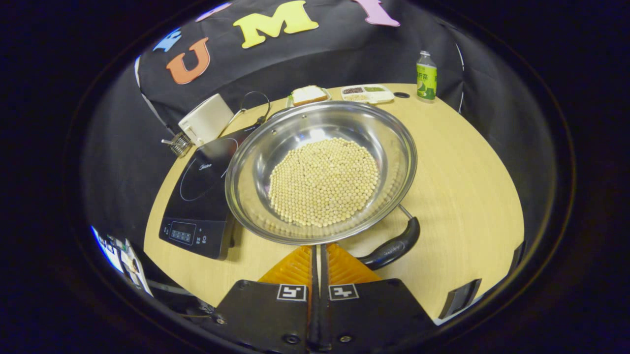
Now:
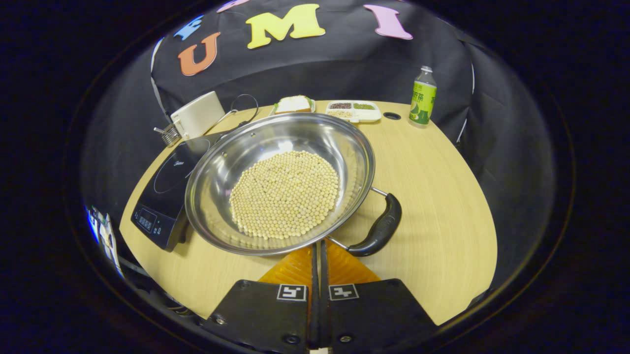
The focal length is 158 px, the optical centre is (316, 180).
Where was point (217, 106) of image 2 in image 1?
[225, 108]
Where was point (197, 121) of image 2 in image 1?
[209, 125]
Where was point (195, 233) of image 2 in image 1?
[245, 231]
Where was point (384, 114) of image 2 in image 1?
[394, 94]
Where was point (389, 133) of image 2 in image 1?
[406, 110]
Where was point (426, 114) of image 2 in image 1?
[433, 90]
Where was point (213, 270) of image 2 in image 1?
hidden
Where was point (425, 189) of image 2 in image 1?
[451, 153]
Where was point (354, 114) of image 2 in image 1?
[369, 97]
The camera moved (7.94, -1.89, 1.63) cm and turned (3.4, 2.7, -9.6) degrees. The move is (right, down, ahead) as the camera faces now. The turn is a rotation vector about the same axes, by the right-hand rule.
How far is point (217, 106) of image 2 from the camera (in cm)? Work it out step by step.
Same point in image 1: (225, 108)
Lens distortion: too large to triangulate
Depth by eye ≈ 52.6 cm
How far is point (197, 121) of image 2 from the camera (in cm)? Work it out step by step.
Same point in image 1: (209, 125)
Lens distortion: too large to triangulate
Depth by eye ≈ 42.7 cm
